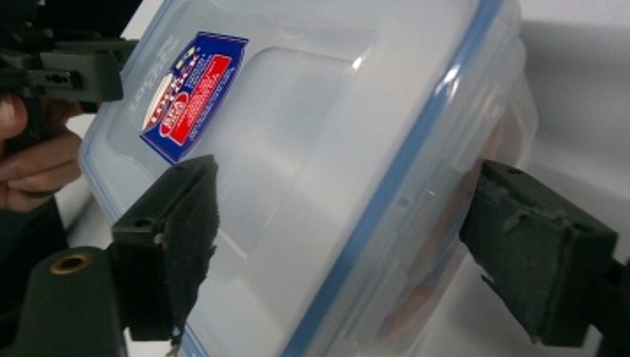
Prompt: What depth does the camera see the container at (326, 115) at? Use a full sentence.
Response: The estimated depth of the container at (326, 115) from the camera is 10.5 cm.

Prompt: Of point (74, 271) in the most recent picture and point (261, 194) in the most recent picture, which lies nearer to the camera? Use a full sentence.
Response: Checking point (74, 271) in the most recent picture against point (261, 194) in the most recent picture, the one with less depth is point (74, 271) in the most recent picture.

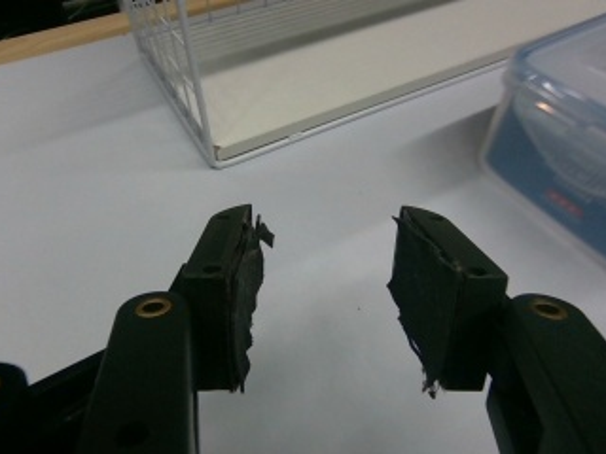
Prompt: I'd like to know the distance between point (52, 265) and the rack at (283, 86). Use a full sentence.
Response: The Euclidean distance from point (52, 265) to the rack at (283, 86) measures 18.1 cm.

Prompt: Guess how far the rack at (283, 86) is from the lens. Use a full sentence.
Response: The z-distance from the camera to the rack at (283, 86) is 28.2 cm.

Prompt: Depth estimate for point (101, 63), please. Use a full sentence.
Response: The distance from the camera to point (101, 63) is 32.8 cm.

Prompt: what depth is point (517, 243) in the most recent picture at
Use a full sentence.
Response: Looking through the camera, point (517, 243) in the most recent picture is about 21.5 cm away.

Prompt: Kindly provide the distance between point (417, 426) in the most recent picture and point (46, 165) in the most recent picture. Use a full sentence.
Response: The distance separating point (417, 426) in the most recent picture and point (46, 165) in the most recent picture is roughly 25.4 cm.

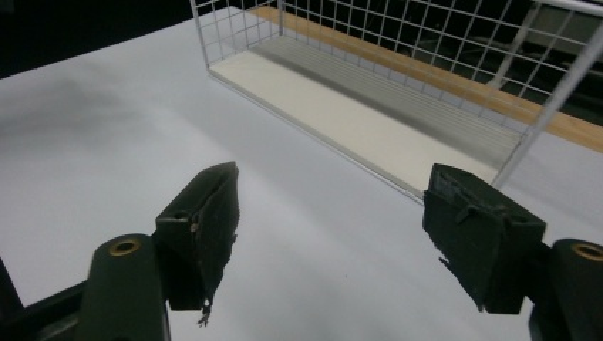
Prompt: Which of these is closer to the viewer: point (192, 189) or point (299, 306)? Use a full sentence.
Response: Of point (192, 189) and point (299, 306), the camera is closer to point (192, 189).

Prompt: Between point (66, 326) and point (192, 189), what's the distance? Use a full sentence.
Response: Between point (66, 326) and point (192, 189), the distance is 3.7 cm.

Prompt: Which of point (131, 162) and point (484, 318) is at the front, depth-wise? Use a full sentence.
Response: Between point (131, 162) and point (484, 318), the one more in the foreground is point (484, 318).

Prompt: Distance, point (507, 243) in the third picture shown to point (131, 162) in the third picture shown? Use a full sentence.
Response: The straight-line distance between point (507, 243) in the third picture shown and point (131, 162) in the third picture shown is 35.6 cm.

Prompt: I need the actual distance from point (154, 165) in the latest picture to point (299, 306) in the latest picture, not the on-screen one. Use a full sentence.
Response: distance from point (154, 165) in the latest picture to point (299, 306) in the latest picture is roughly 21.7 cm

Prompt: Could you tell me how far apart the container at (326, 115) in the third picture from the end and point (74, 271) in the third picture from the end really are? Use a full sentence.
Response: distance from the container at (326, 115) in the third picture from the end to point (74, 271) in the third picture from the end is roughly 6.9 cm

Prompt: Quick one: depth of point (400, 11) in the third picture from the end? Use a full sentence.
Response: The camera depth at point (400, 11) in the third picture from the end is 10.1 cm.

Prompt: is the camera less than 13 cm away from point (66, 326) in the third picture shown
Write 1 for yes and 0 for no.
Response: 1

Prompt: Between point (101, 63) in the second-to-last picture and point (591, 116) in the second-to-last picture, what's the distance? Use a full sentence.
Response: The vector from point (101, 63) in the second-to-last picture to point (591, 116) in the second-to-last picture has a length of 33.5 cm.

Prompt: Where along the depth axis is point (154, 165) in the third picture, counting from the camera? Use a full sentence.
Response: Point (154, 165) in the third picture has a depth from the camera of 33.5 cm.

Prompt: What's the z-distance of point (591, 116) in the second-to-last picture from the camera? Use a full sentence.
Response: Point (591, 116) in the second-to-last picture lies at roughly 17.8 cm from the camera.

